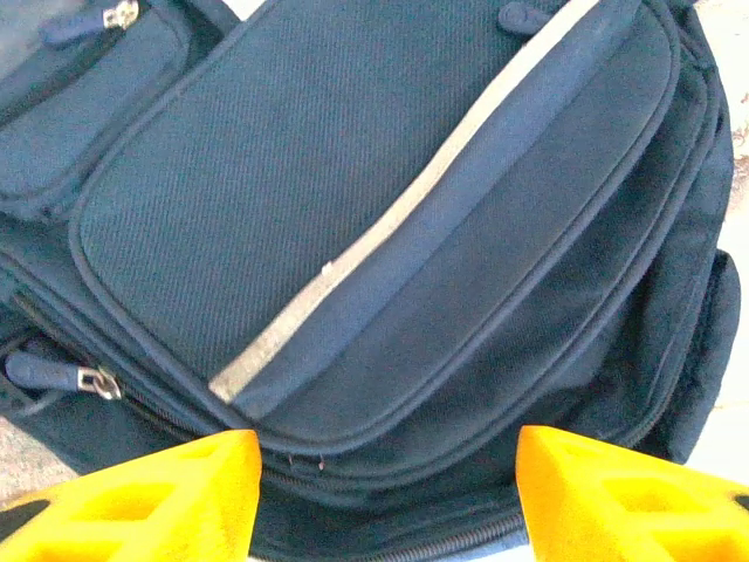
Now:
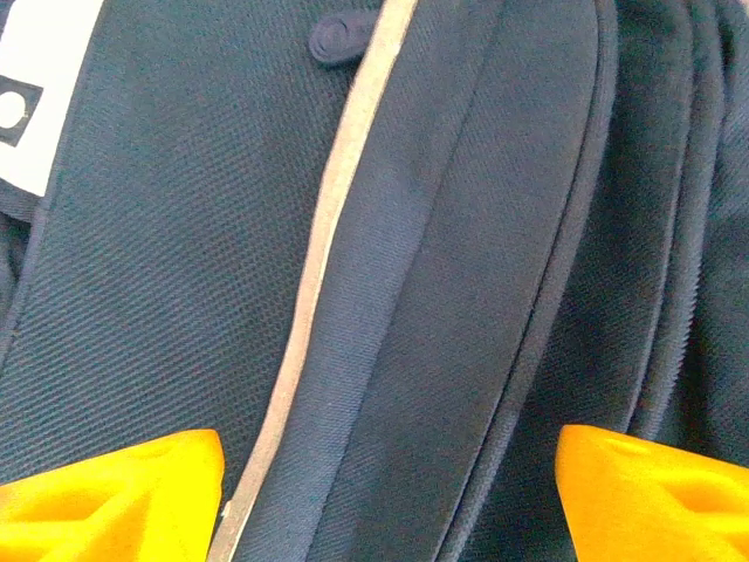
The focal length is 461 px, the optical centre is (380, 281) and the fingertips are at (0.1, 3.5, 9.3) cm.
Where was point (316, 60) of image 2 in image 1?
[498, 23]
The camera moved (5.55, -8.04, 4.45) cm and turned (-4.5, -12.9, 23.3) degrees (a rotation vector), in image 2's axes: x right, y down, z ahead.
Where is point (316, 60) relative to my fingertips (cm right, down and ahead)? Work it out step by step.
In image 1: (498, 23)
Lens distortion: small
Corrected for the turn = (498, 23) rotated by (4.5, 12.9, -23.3) degrees = (486, -95)
Shift in x = 486 − 316 = 170 px
Pixels from centre = 486 − 380 = 106 px
Depth = (focal length × move right − pixels from centre × move ahead) ÷ shift = (461 × 5.55 − 106 × 4.45) ÷ 170 = (2558.55 − 471.7) ÷ 170 = 2086.85 ÷ 170 = 12.3 cm
Right of the camera = (x − centre x) × depth ÷ focal length = (316 − 380) × 12.3 ÷ 461 = -1.7 cm
Down from the camera = (y − centre y) × depth ÷ focal length = (60 − 281) × 12.3 ÷ 461 = -5.9 cm
Offset = (right, down, depth) − fingertips = (-1.7, -5.9, 12.3) − (0.1, 3.5, 9.3) = (-1.8, -9.4, 3.0) cm
Between the fingers? no
